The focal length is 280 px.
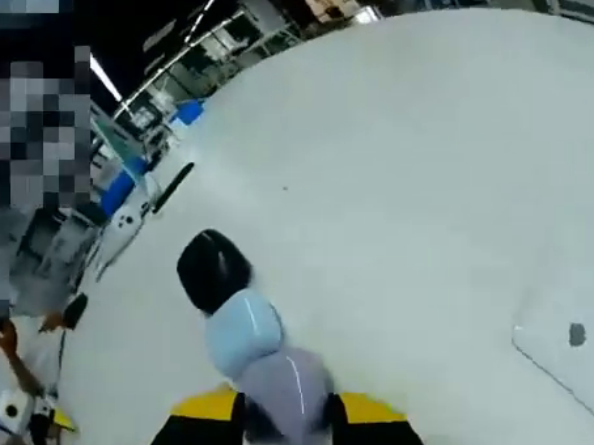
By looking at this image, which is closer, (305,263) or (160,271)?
(305,263)

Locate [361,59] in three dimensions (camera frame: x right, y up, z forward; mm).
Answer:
(107, 279, 400)

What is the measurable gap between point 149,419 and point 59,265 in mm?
2262

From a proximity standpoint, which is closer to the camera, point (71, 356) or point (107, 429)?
point (107, 429)

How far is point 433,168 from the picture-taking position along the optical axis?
172 mm

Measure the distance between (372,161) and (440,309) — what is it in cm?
13.2

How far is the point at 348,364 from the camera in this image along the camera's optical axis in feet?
0.40

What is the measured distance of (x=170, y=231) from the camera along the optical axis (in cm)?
37.3

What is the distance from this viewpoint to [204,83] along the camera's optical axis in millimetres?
5116

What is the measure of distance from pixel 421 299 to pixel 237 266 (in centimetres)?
12.6

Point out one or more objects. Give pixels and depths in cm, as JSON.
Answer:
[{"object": "pale blue earbud case", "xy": [244, 329], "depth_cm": 14.7}, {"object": "white table", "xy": [446, 181], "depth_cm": 15.9}]

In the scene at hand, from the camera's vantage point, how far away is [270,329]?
0.477 feet

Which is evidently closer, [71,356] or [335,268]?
[335,268]

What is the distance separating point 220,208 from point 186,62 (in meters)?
6.03

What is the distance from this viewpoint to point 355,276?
15.5cm

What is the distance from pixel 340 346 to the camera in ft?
0.43

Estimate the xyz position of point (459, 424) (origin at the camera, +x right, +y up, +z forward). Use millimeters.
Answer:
(69, -79, 76)

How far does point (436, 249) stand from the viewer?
13.6 cm
